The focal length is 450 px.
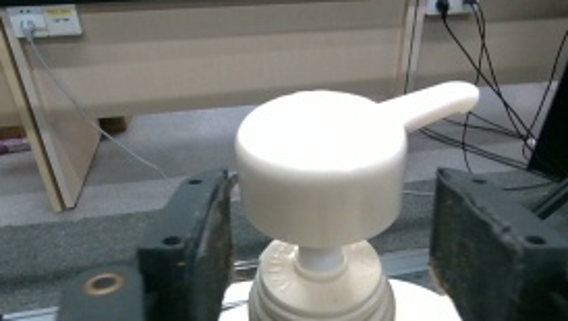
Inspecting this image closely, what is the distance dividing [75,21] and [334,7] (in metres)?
0.714

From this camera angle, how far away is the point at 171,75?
1.306 metres

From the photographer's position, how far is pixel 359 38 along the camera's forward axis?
139.7 centimetres

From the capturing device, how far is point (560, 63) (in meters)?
1.514

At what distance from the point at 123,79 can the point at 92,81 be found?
0.085 metres

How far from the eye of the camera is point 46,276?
1.271 m

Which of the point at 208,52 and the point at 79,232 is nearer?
the point at 208,52

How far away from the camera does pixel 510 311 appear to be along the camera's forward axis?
0.247ft

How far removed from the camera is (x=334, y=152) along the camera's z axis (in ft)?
0.274

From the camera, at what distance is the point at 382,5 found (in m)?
1.356

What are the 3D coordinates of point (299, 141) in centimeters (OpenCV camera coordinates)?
(0.3, -0.4, 8.7)

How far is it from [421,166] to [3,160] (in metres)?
1.658

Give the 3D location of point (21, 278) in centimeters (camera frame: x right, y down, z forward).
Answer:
(-73.6, 33.2, 126.8)

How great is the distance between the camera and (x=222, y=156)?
1836mm

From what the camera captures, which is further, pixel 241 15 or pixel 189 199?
pixel 241 15

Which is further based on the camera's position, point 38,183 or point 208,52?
point 38,183

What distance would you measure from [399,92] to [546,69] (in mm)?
533

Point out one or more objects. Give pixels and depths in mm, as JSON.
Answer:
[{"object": "white pump bottle", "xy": [320, 264], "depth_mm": 95}]
